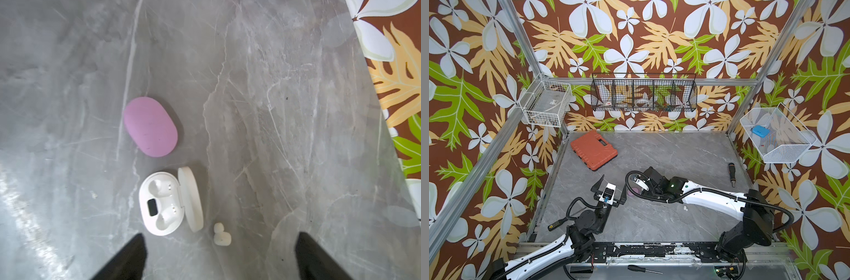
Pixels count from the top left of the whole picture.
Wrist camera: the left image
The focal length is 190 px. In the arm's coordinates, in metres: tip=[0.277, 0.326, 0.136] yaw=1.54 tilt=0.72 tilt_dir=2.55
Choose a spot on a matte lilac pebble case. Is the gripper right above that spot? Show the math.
Matte lilac pebble case: pixel (150, 126)
Going straight down, the gripper lands at: (172, 203)
Offset right in the picture ≈ -0.024 m
Offset up in the picture ≈ 0.072 m
Picture right, in the arm's axes = (cos(yaw), sin(yaw)) = (cos(1.54), sin(1.54)) = (0.031, 1.000)
Picture up, in the arm's axes = (-sin(yaw), cos(yaw)) = (-1.000, 0.031)
Move = offset right × picture right + offset up × picture up = -0.024 × (0.031, 1.000) + 0.072 × (-1.000, 0.031) = (-0.073, -0.022) m
New position = tip + move = (0.277, 0.326) + (-0.073, -0.022) = (0.204, 0.304) m
Length of the move = √((-0.073)² + (-0.022)²) = 0.076 m
Lined up (within 0.02 m)? 0.076 ≥ 0.02, so no
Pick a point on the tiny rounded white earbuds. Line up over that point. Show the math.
Tiny rounded white earbuds: pixel (223, 238)
Going straight down, the gripper lands at: (172, 203)
Offset right in the picture ≈ 0.062 m
Offset up in the picture ≈ -0.044 m
Picture right, in the arm's axes = (cos(yaw), sin(yaw)) = (cos(1.54), sin(1.54)) = (0.031, 1.000)
Picture up, in the arm's axes = (-sin(yaw), cos(yaw)) = (-1.000, 0.031)
Move = offset right × picture right + offset up × picture up = 0.062 × (0.031, 1.000) + (-0.044) × (-1.000, 0.031) = (0.046, 0.061) m
New position = tip + move = (0.277, 0.326) + (0.046, 0.061) = (0.323, 0.387) m
Length of the move = √(0.046² + 0.061²) = 0.076 m
Lined up already (within 0.02 m)? 0.076 ≥ 0.02, so no
